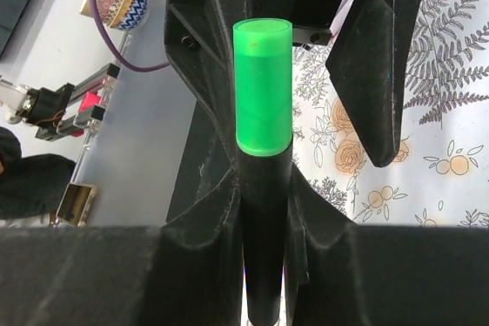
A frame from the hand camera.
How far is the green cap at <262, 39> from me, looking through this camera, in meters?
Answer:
Around 0.08m.
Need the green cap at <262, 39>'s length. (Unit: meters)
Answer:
Around 0.04m.
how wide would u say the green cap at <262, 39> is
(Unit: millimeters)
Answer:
Around 15mm.
